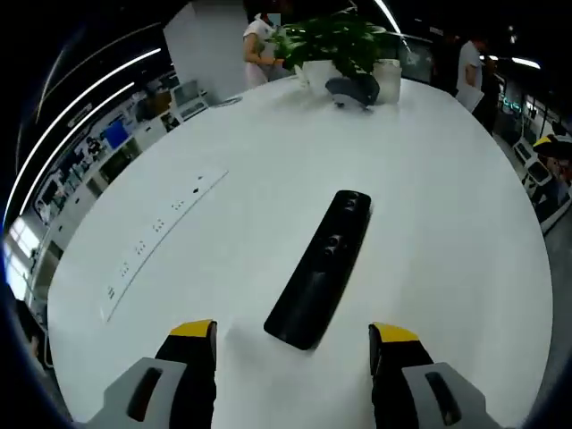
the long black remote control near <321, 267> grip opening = 4.2 cm
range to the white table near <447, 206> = 18.3 cm
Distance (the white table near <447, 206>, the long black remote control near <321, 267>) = 18.8 cm
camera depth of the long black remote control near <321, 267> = 14.3 cm
